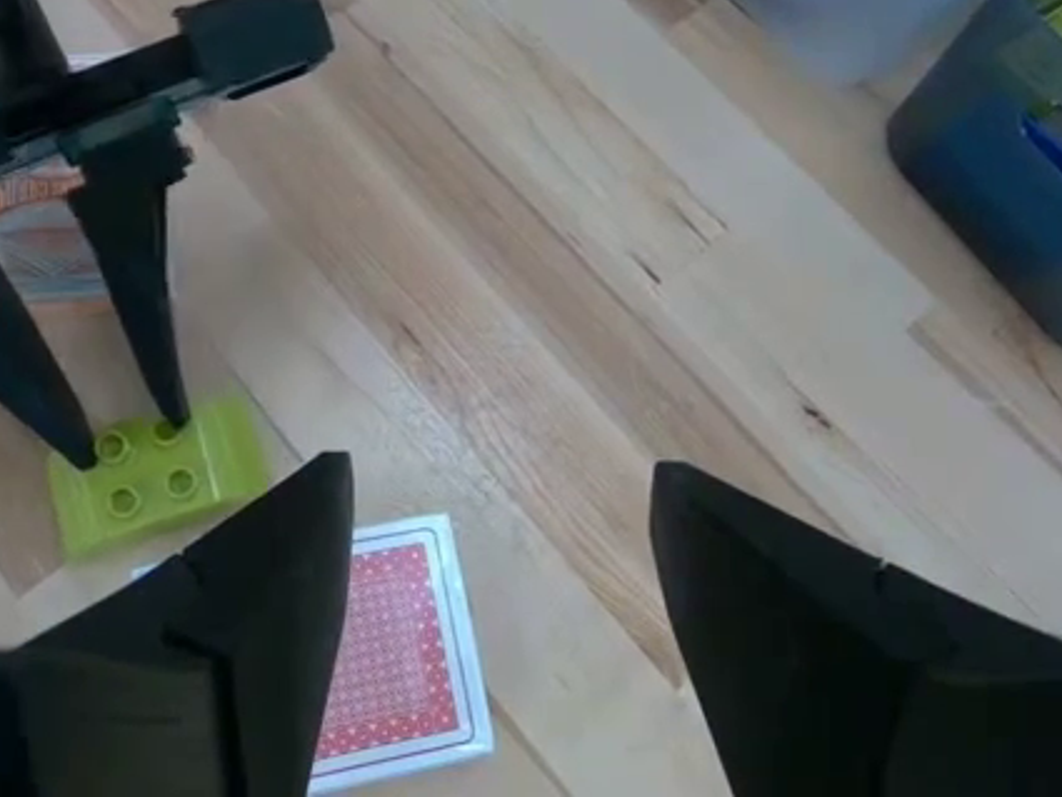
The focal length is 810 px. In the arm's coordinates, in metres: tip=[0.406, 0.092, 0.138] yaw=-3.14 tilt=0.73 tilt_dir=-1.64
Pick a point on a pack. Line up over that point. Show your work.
Pack: at (406, 623)
Spot straight below the gripper: (435, 582)
Gap right in the image ≈ -0.008 m
Gap up in the image ≈ -0.011 m
Image right, in the arm's axes = (cos(yaw), sin(yaw)) = (cos(-3.14), sin(-3.14)) = (-1.000, -0.002)
Image up, in the arm's axes = (-sin(yaw), cos(yaw)) = (0.002, -1.000)
Move = gap right · image right + gap up · image up = -0.008 · (-1.000, -0.002) + (-0.011) · (0.002, -1.000) = (0.008, 0.011) m
New position = tip + move = (0.406, 0.092) + (0.008, 0.011) = (0.414, 0.103) m
Distance to move = √(0.008² + 0.011²) = 0.014 m
Lined up before moving (within 0.02 m)? 0.014 < 0.02, so yes
